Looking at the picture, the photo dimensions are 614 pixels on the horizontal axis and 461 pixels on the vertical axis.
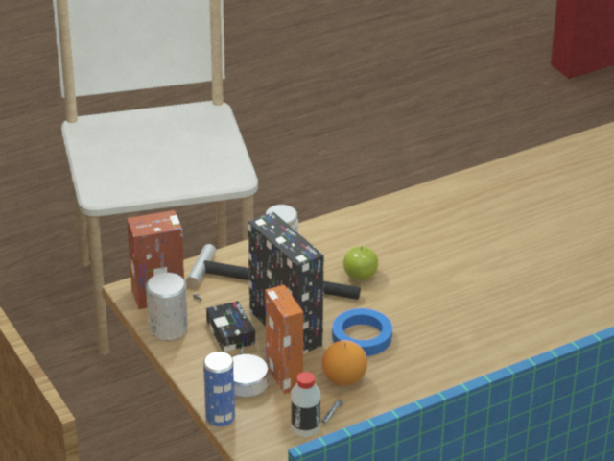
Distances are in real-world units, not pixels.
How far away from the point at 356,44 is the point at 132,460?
2038mm

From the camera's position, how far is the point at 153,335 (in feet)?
10.864

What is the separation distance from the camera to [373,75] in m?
5.602

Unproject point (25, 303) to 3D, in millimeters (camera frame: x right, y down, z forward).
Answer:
(-742, 193, 4653)

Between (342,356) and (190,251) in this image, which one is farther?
(190,251)

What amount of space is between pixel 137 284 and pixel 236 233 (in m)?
1.570

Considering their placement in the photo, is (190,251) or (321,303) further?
(190,251)

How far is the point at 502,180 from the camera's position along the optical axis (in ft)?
12.288

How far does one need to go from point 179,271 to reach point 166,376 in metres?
0.222

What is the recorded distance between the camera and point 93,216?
4.232 m

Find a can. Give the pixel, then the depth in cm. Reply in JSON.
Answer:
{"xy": [167, 306], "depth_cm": 325.6}

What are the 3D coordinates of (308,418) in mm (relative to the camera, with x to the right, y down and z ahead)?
(2, 326, 3072)

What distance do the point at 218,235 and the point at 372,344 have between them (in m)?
1.623

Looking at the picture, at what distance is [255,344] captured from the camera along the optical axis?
3.302m

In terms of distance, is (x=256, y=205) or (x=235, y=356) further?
(x=256, y=205)

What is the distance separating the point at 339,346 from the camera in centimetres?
318.2

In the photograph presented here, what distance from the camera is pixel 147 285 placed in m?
3.268

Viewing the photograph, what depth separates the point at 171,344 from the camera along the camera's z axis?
3301 millimetres
